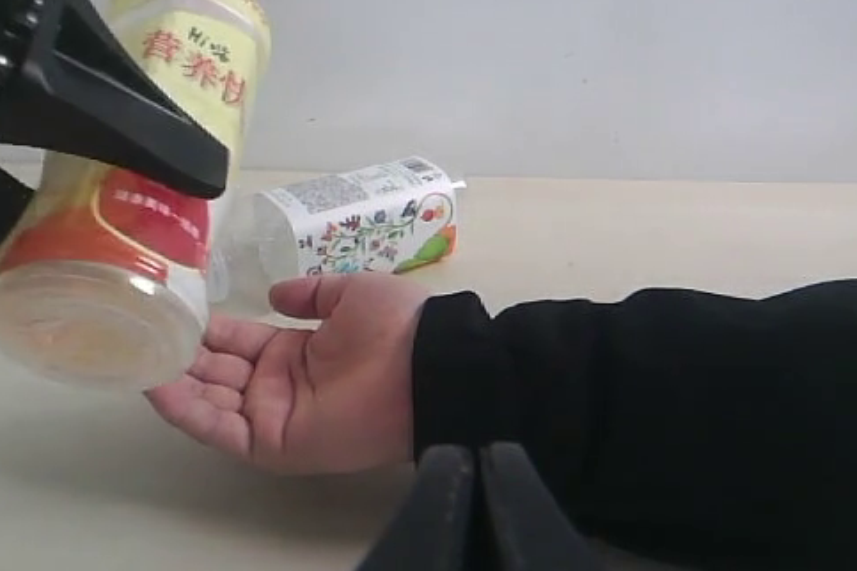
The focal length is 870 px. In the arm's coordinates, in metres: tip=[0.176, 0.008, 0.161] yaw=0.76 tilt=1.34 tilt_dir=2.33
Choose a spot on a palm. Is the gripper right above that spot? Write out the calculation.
Palm: pixel (297, 383)
Going straight down, the gripper lands: below the picture
Offset right in the picture ≈ -0.061 m
Offset up in the picture ≈ 0.181 m
Picture right, in the arm's axes = (cos(yaw), sin(yaw)) = (cos(0.76), sin(0.76)) = (0.725, 0.689)
Picture up, in the arm's axes = (-sin(yaw), cos(yaw)) = (-0.689, 0.725)
Move = offset right × picture right + offset up × picture up = -0.061 × (0.725, 0.689) + 0.181 × (-0.689, 0.725) = (-0.169, 0.089) m
Goal = tip + move = (0.176, 0.008) + (-0.169, 0.089) = (0.007, 0.097) m
Distance to move = √((-0.169)² + 0.089²) = 0.191 m
Lined up (within 0.02 m)? 0.191 ≥ 0.02, so no
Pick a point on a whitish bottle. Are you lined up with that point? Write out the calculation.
Whitish bottle: pixel (350, 219)
Going straight down, the gripper lands: below the picture
Offset right in the picture ≈ -0.058 m
Offset up in the picture ≈ 0.346 m
Picture right, in the arm's axes = (cos(yaw), sin(yaw)) = (cos(0.76), sin(0.76)) = (0.725, 0.689)
Picture up, in the arm's axes = (-sin(yaw), cos(yaw)) = (-0.689, 0.725)
Move = offset right × picture right + offset up × picture up = -0.058 × (0.725, 0.689) + 0.346 × (-0.689, 0.725) = (-0.280, 0.211) m
Goal = tip + move = (0.176, 0.008) + (-0.280, 0.211) = (-0.104, 0.219) m
Distance to move = √((-0.280)² + 0.211²) = 0.351 m
Lined up (within 0.02 m)? 0.351 ≥ 0.02, so no
